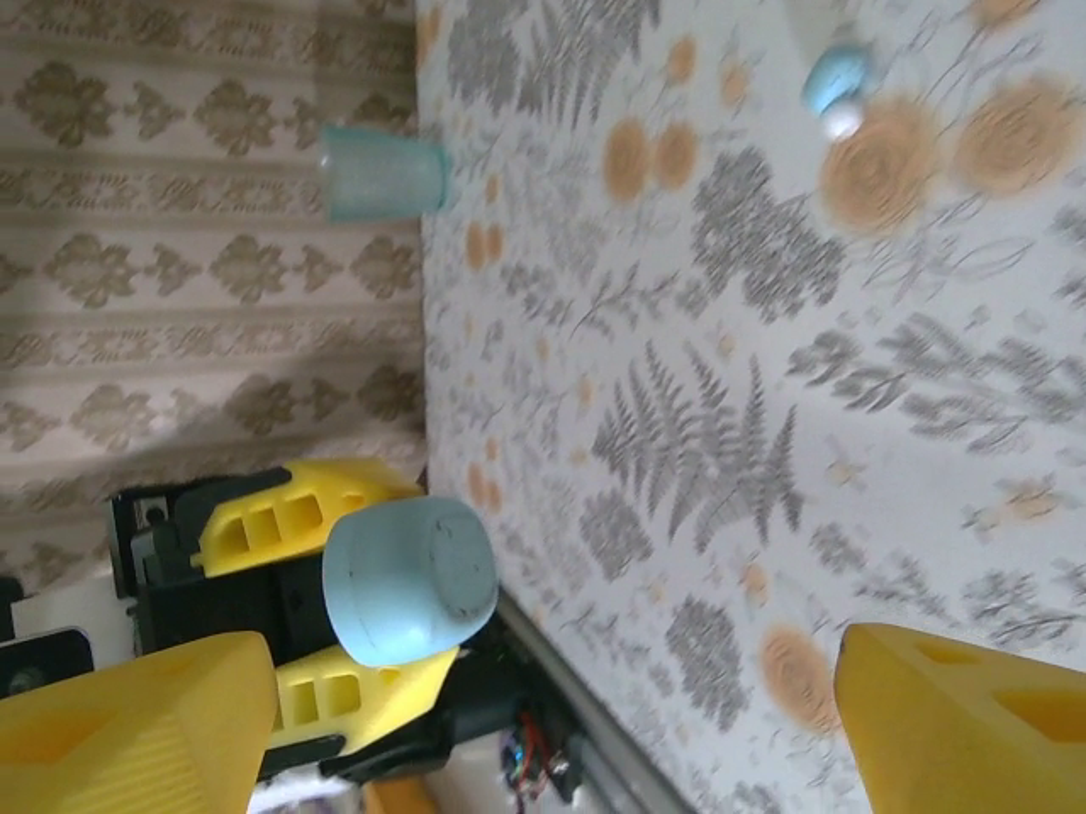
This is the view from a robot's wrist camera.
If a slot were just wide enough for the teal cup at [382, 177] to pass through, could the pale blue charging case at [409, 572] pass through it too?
Yes

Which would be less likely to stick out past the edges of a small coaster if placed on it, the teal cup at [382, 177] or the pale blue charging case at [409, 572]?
The pale blue charging case

